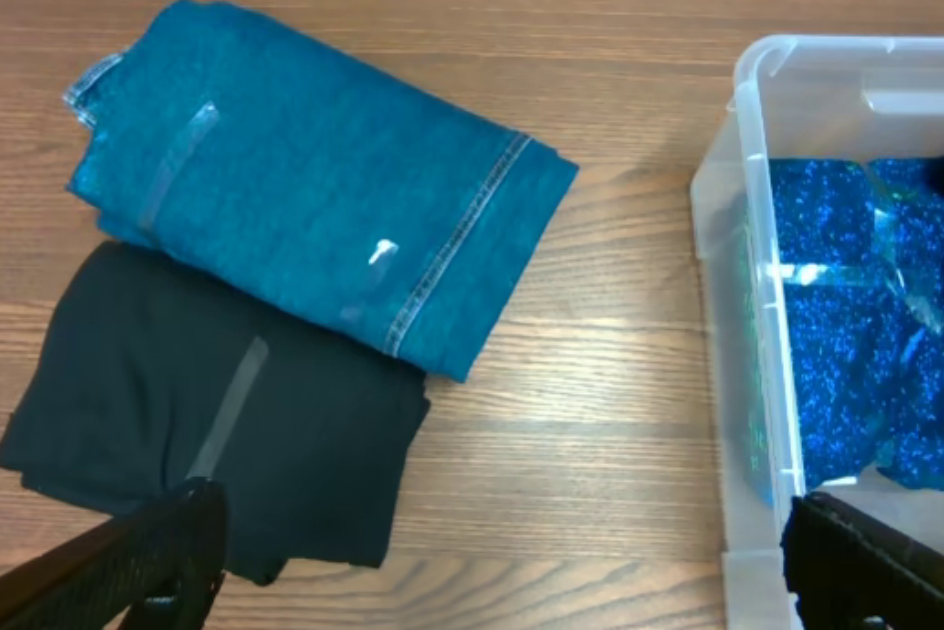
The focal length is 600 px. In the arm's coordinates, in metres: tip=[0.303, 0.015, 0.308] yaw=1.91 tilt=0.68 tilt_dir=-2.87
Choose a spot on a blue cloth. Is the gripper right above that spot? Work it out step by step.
Blue cloth: at (846, 302)
Spot straight below the gripper: (485, 456)
Offset right in the picture ≈ 0.226 m
Offset up in the picture ≈ 0.097 m
Picture right, in the arm's axes = (cos(yaw), sin(yaw)) = (cos(1.91), sin(1.91)) = (-0.333, 0.943)
Picture up, in the arm's axes = (-sin(yaw), cos(yaw)) = (-0.943, -0.333)
Move = offset right × picture right + offset up × picture up = 0.226 × (-0.333, 0.943) + 0.097 × (-0.943, -0.333) = (-0.167, 0.181) m
New position = tip + move = (0.303, 0.015) + (-0.167, 0.181) = (0.136, 0.196) m
Distance to move = √((-0.167)² + 0.181²) = 0.246 m
Lined up (within 0.02 m)? 0.246 ≥ 0.02, so no
